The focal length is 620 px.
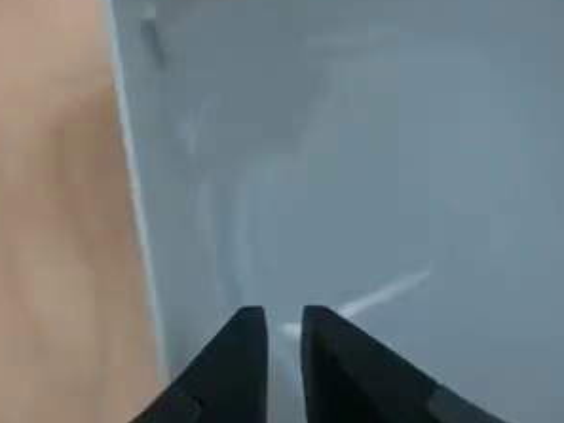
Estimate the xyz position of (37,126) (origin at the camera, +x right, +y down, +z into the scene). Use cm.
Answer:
(-6.9, -2.4, 16.7)

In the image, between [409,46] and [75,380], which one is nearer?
[75,380]

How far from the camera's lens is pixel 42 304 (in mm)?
151

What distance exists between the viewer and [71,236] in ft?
0.515

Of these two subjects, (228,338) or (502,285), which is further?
(502,285)

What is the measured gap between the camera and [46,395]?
0.144 meters

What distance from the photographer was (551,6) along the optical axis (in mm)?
181

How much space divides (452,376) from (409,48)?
0.089 m

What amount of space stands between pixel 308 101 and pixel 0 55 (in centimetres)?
9.1

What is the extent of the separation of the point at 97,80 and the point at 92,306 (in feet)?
0.213

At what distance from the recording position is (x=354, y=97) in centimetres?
17.2

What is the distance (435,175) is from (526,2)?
59 mm

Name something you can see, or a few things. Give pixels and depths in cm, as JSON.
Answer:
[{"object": "basket", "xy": [466, 205], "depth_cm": 16.2}]

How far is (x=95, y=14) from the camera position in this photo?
7.06 inches

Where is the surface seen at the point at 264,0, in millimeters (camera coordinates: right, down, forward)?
(-6, -62, 182)

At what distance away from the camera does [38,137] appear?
166 millimetres

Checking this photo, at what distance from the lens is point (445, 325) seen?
0.498 feet

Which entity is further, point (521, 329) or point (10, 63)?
point (10, 63)
